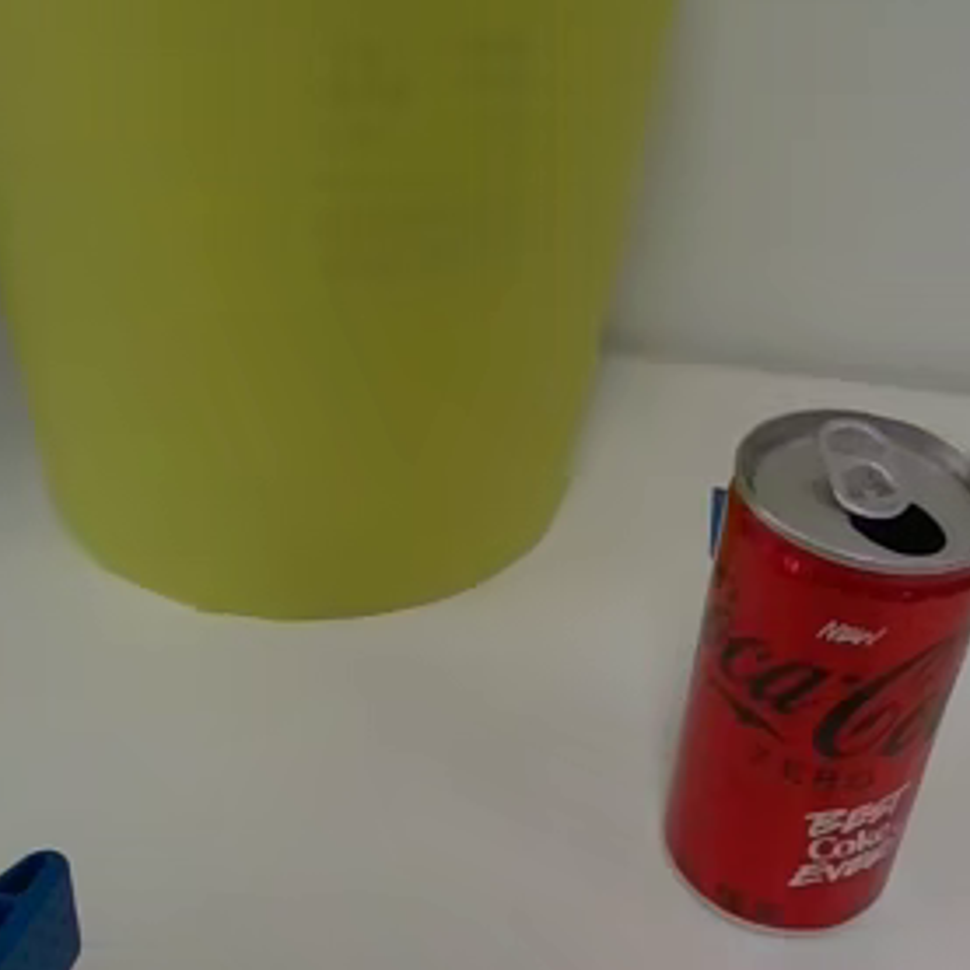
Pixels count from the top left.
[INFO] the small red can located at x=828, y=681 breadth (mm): 50
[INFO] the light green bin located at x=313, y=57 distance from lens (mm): 273
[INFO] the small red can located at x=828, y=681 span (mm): 112
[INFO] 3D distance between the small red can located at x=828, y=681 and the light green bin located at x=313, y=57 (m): 0.158
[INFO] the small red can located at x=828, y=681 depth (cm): 25.5
